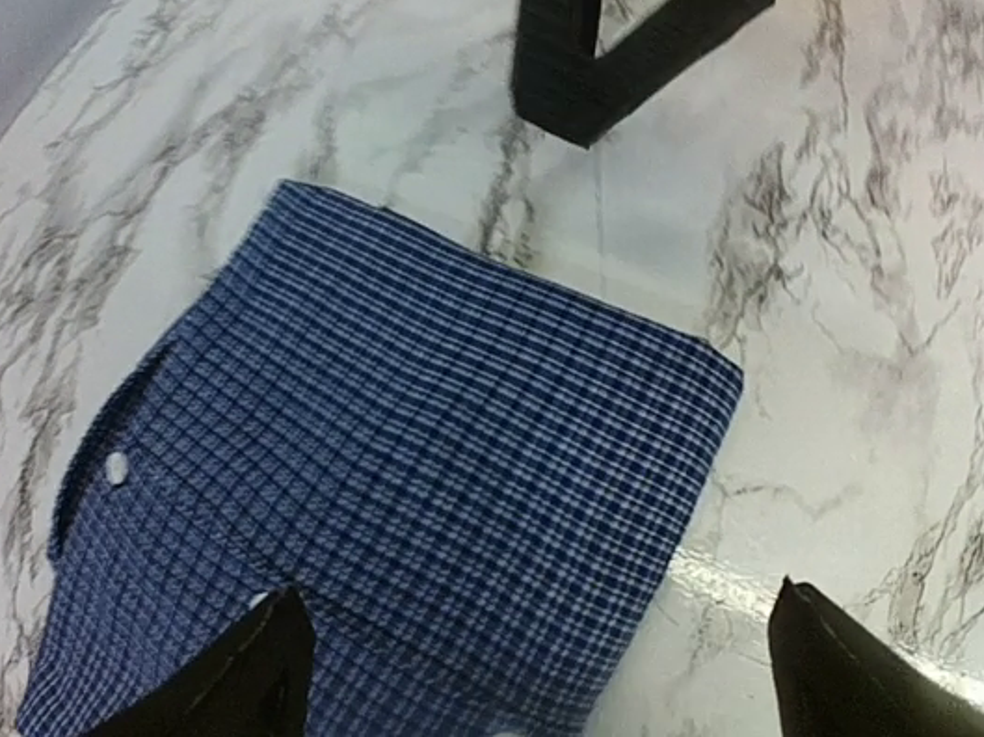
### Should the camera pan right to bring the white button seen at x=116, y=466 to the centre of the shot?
no

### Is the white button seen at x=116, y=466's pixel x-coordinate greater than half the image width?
no

